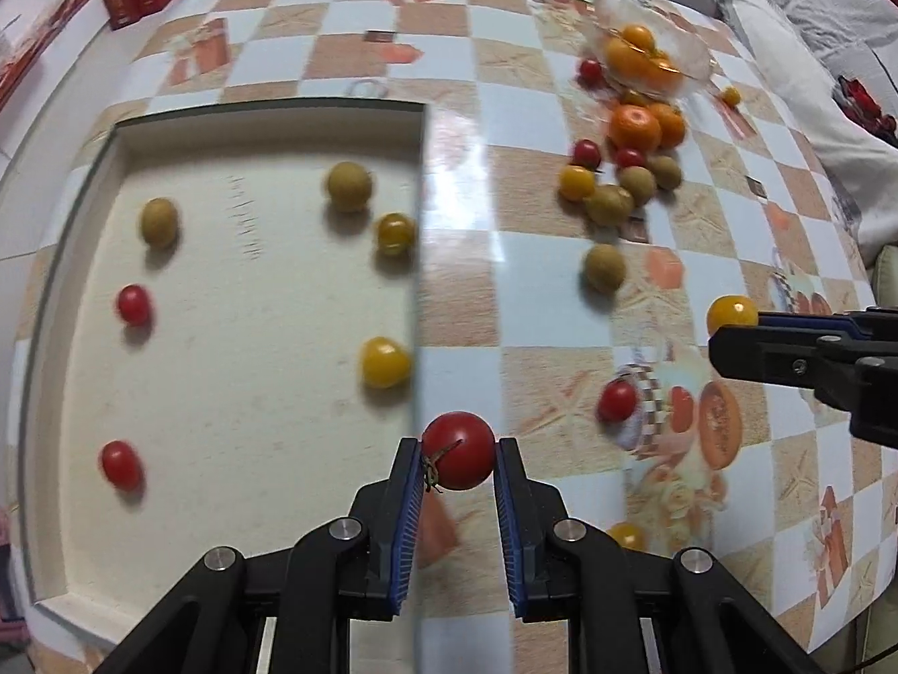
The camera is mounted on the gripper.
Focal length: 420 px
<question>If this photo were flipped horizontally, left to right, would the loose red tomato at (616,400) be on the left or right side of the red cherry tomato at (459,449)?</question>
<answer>left</answer>
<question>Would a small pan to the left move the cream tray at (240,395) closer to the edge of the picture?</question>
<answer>no</answer>
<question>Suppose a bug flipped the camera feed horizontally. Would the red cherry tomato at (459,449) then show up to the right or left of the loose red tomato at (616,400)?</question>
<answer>right</answer>
